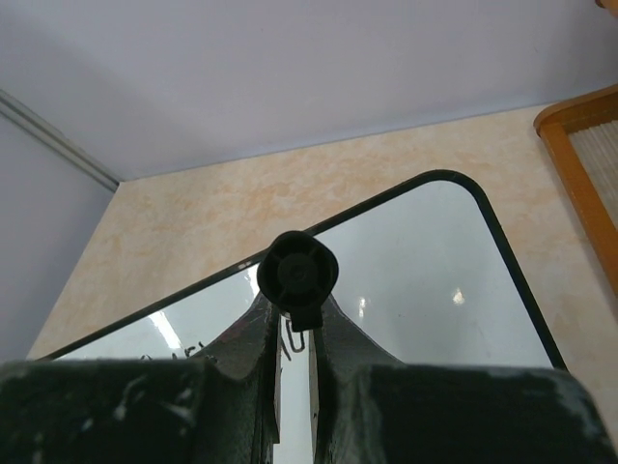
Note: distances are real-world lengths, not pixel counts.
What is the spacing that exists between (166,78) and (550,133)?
0.519m

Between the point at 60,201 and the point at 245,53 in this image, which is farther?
the point at 60,201

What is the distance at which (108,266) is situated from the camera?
0.700m

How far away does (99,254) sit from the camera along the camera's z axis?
2.409 feet

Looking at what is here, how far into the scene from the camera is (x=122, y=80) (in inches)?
23.42

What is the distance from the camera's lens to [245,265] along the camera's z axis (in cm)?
23.1

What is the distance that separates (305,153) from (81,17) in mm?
358

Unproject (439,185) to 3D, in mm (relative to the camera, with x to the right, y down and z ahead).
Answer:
(70, -27, 202)

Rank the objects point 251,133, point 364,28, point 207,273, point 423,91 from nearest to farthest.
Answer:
point 364,28 → point 423,91 → point 207,273 → point 251,133

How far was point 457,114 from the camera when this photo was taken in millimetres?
508

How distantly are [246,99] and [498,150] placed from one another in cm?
35.8

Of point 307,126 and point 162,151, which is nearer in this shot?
point 307,126

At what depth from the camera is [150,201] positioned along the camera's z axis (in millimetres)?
748

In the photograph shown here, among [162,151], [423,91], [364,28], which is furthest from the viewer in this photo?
[162,151]

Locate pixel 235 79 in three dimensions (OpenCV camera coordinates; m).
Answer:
(-0.106, -0.224, 0.543)

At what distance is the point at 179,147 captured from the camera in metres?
0.716

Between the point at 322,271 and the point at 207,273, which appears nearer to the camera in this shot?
the point at 322,271

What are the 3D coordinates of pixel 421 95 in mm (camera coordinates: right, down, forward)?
(149, -185, 497)

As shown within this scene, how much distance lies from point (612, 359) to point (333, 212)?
0.326 m

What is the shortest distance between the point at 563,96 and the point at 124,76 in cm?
61.7

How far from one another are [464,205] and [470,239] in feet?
0.060

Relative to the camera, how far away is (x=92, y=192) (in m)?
0.847

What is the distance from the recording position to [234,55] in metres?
0.507
